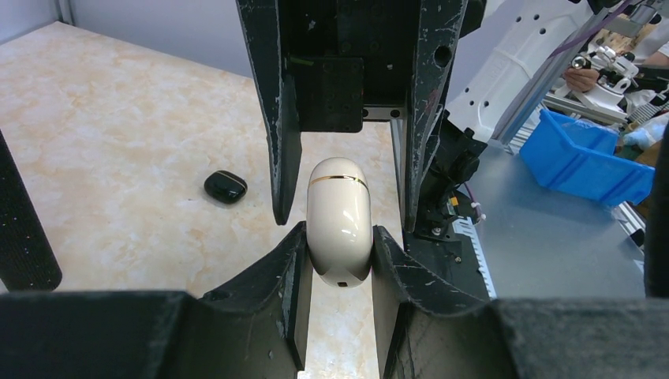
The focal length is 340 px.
Compare the depth of the cream charging case near (339,222) and the small black case near (226,187); which is closer to the camera?

cream charging case

Give me a length estimate for the cream charging case near (339,222). (Unit: cm) Digits only.

4.5

how wide would u say the small black case near (226,187) is
(Unit: cm) Digits only.

5.3

Give your best guess for how wide the cream charging case near (339,222) is. (Unit: cm) Digits only.

2.2

